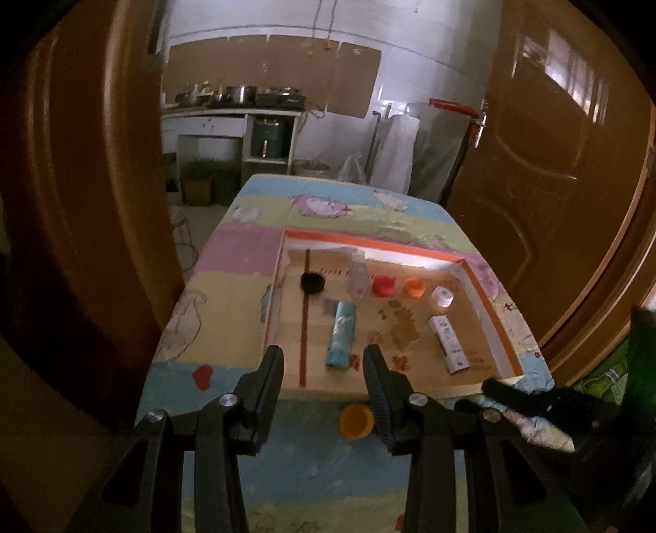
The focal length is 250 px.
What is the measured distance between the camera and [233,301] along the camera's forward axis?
27.1 cm

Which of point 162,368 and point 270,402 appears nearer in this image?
point 270,402

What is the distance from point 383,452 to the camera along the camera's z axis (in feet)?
0.592

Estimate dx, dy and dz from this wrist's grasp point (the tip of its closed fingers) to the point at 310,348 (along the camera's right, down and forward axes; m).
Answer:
(-0.015, 0.026, 0.116)

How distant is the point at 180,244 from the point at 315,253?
4.142ft

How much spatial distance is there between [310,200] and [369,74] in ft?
5.902

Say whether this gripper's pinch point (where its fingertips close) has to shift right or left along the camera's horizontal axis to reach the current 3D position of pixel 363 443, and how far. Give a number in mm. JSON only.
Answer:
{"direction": "right", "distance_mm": 32}

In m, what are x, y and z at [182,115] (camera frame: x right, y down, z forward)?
(-0.926, -1.109, 1.153)

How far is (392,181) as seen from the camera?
1.369m

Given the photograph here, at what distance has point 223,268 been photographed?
12.08 inches

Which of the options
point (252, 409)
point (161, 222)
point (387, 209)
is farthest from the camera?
point (387, 209)

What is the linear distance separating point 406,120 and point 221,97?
114.8 centimetres

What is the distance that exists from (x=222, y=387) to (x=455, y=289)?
34.4 centimetres

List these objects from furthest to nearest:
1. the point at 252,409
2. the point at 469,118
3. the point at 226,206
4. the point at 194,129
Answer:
1. the point at 226,206
2. the point at 194,129
3. the point at 469,118
4. the point at 252,409

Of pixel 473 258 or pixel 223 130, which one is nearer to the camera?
pixel 473 258

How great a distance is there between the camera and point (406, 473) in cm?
16.6

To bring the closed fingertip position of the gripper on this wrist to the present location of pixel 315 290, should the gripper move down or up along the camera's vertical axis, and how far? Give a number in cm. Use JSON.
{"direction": "up", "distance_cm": 3.1}

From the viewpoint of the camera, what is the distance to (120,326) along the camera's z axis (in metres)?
0.163

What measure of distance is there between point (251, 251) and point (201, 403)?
22.1cm

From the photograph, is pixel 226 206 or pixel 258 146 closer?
pixel 258 146

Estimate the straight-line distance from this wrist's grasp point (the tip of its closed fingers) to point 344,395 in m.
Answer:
0.083

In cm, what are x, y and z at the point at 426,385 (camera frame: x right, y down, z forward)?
(10.5, 10.3, 23.4)

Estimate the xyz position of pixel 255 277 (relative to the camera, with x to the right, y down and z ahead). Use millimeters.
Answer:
(-87, -12, 307)

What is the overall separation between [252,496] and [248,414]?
0.136 m

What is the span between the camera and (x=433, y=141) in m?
1.382

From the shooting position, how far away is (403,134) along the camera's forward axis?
1.185 meters

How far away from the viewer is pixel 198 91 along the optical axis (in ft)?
4.472
